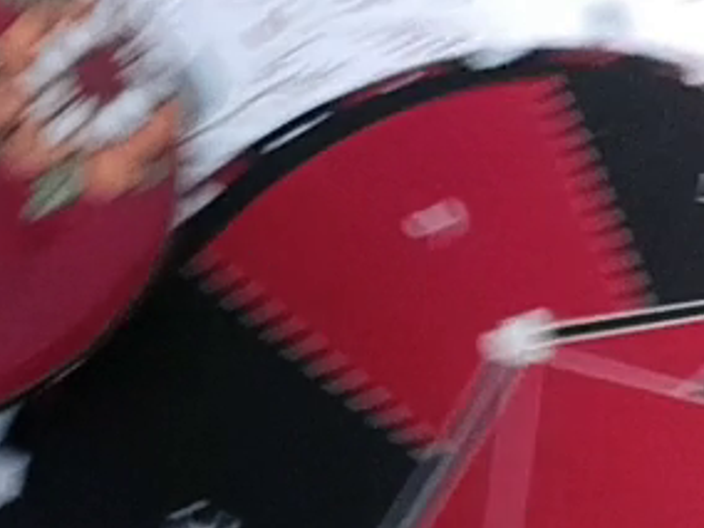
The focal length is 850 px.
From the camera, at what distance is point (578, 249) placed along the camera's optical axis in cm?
27.1

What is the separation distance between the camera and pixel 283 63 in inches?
10.90

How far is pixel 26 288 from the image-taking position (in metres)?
0.218

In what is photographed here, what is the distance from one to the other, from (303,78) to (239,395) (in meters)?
0.110

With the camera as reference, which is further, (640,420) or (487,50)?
(487,50)

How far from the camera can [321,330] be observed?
23.9 cm

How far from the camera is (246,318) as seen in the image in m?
0.235

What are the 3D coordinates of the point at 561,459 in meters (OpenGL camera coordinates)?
(0.062, -0.056, -0.239)

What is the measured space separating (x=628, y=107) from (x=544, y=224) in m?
0.068

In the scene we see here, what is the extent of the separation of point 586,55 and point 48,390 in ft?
0.737

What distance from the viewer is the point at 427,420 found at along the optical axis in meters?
0.235

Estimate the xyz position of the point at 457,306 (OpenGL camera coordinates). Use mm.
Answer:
(31, -12, -252)

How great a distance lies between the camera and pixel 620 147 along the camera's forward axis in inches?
11.54

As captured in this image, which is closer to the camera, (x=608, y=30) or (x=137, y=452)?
(x=137, y=452)

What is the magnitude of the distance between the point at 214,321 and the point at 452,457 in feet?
0.252

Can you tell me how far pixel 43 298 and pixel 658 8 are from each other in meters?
0.269

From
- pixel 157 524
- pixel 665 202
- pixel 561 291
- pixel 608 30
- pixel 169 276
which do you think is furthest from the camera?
pixel 608 30

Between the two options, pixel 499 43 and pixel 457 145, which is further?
pixel 499 43

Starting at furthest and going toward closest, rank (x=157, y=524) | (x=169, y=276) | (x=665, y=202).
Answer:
(x=665, y=202) → (x=169, y=276) → (x=157, y=524)

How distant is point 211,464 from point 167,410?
0.019 m

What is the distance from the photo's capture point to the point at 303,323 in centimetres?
23.9

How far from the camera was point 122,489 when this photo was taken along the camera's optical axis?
0.208m

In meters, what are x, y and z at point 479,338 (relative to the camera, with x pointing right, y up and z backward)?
(0.038, -0.022, -0.249)
